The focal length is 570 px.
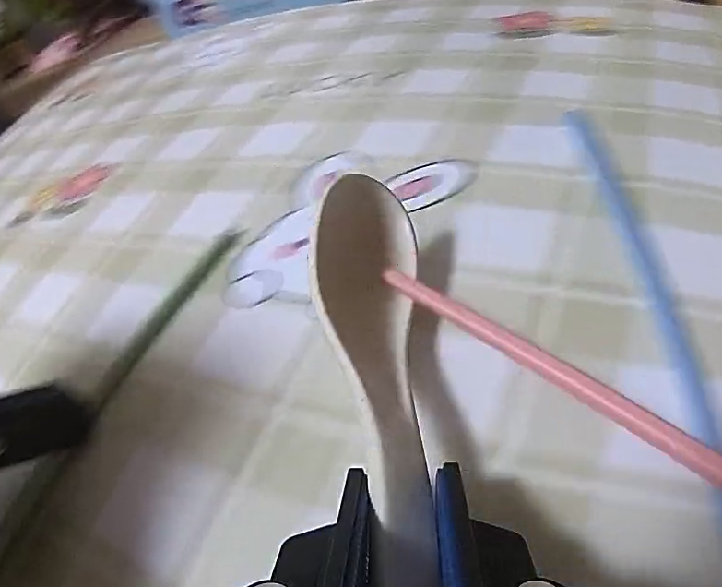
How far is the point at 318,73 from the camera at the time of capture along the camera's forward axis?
0.341 m

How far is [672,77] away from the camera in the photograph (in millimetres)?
249

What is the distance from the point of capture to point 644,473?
0.387 feet

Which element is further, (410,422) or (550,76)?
(550,76)

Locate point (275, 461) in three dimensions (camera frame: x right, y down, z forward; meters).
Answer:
(-0.024, 0.045, 0.149)

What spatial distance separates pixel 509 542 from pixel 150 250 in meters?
0.205

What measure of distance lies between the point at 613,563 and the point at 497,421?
48 mm

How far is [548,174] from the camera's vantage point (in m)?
0.208

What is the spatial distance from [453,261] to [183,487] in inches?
4.32

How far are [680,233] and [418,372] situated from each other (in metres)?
0.102

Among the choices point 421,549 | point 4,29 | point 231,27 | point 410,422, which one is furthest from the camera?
point 4,29

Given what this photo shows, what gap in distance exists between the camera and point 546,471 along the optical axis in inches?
4.97

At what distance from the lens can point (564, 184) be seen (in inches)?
7.94

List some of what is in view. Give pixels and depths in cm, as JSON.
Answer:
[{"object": "pink chopstick", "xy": [688, 442], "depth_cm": 11.8}, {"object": "white spoon", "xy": [365, 257], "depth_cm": 16.1}, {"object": "blue chopstick", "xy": [669, 313], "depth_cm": 14.7}]

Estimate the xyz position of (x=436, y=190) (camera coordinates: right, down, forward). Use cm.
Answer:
(2.9, -4.0, 21.7)

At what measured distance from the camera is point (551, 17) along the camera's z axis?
33.4 centimetres

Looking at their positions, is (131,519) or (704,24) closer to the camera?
(131,519)

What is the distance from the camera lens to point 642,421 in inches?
5.00
